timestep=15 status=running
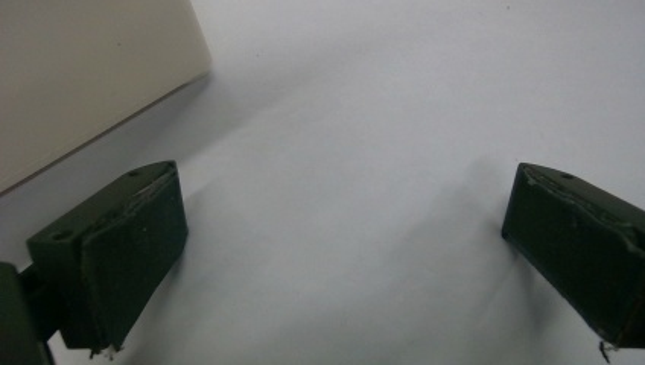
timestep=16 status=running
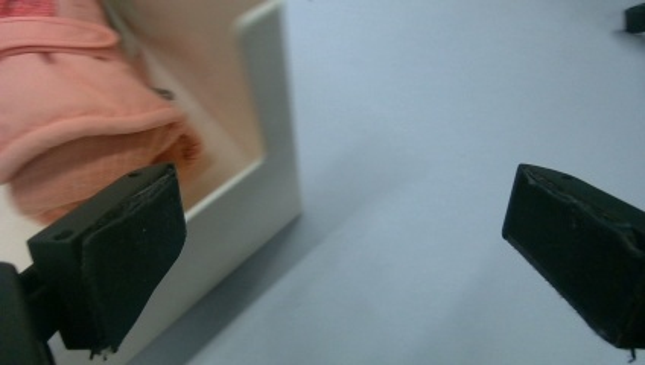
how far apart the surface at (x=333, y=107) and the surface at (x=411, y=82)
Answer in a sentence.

Measured in 3D, the distance from the surface at (x=333, y=107) to the surface at (x=411, y=82) is 2.6 inches.

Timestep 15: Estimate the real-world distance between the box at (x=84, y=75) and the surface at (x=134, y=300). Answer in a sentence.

The 3D distance between the box at (x=84, y=75) and the surface at (x=134, y=300) comes to 2.5 inches.

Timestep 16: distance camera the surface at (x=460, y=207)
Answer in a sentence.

Measured from the camera, the surface at (x=460, y=207) is 8.5 inches away.

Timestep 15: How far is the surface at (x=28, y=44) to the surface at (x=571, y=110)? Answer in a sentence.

The segment joining the surface at (x=28, y=44) and the surface at (x=571, y=110) has a length of 6.4 inches.

